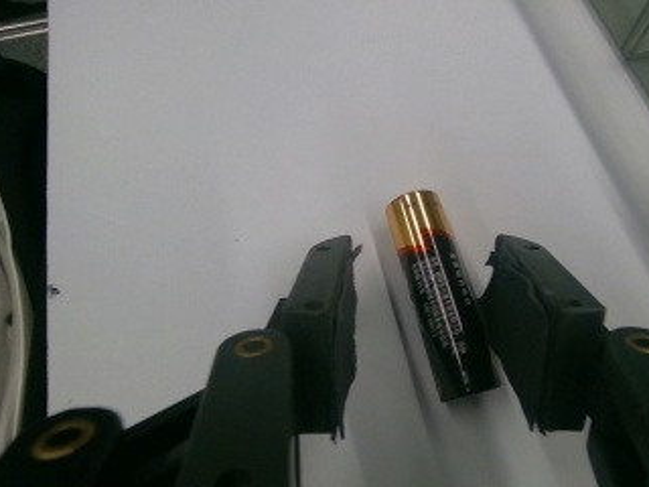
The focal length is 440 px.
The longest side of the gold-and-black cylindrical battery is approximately 4.9cm.
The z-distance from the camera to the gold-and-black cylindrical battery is 10.1cm.
